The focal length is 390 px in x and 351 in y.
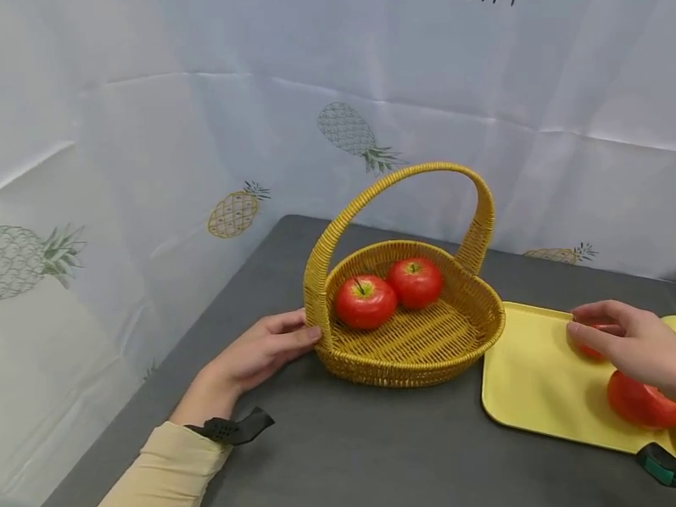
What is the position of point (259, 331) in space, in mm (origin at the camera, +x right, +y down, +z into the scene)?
(-88, 101, 470)

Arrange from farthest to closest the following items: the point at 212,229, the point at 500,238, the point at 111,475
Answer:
the point at 212,229
the point at 500,238
the point at 111,475

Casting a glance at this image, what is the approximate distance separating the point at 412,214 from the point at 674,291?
0.501 m

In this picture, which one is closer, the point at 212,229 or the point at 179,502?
the point at 179,502

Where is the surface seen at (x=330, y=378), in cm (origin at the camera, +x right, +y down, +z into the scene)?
(-1.0, 18.4, 52.0)

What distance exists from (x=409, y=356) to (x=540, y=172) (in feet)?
1.216

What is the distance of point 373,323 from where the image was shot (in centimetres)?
52.3

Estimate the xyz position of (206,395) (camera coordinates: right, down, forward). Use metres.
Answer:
(-0.135, 0.165, 0.433)

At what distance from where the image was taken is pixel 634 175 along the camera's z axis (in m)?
0.530

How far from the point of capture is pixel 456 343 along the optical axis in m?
0.539

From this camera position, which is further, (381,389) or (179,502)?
(381,389)

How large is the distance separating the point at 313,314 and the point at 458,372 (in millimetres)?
214

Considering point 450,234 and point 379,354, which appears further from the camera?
point 450,234

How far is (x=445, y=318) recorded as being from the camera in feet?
1.876

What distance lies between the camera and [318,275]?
383 millimetres

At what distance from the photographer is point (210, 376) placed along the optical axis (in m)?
0.442

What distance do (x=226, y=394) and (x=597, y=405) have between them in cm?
45.3

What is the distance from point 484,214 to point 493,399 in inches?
10.37

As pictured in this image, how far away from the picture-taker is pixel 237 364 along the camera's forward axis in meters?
0.440

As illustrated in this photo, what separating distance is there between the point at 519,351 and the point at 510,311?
90mm

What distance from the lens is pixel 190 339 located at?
1.863ft

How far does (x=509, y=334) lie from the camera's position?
53.7 centimetres

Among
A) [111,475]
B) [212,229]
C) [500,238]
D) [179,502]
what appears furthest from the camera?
[212,229]
